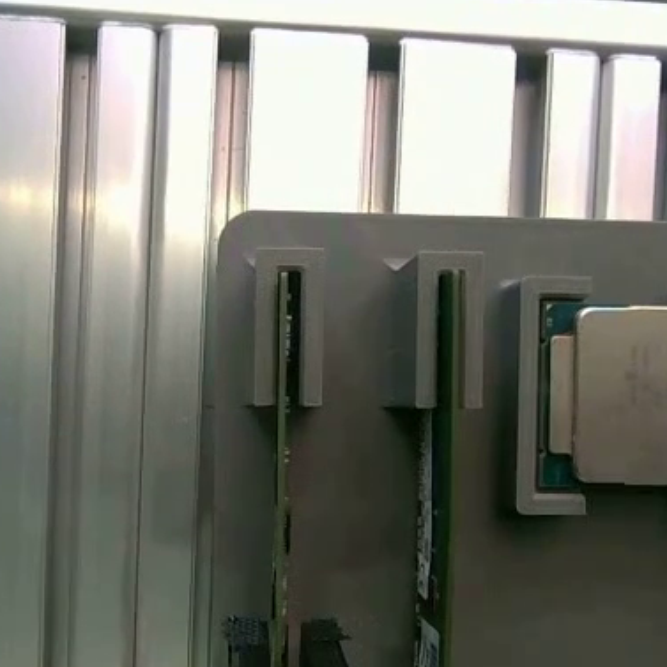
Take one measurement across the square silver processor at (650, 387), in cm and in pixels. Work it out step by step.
Actual size ≈ 4.3 cm
Opposite edges: (648, 483), (652, 306)
Apparent size = sqrt((652 - 648)^2 + (483 - 306)^2) = 177 px
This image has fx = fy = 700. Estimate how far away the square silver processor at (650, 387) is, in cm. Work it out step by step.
Distance = focal length * actual size / apparent size = 700 * 4.3 / 177 = 17.0 cm
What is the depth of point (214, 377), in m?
0.18
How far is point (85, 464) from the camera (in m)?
0.19
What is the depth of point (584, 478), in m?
0.17
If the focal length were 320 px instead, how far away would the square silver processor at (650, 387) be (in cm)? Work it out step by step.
Distance = focal length * actual size / apparent size = 320 * 4.3 / 177 = 7.8 cm
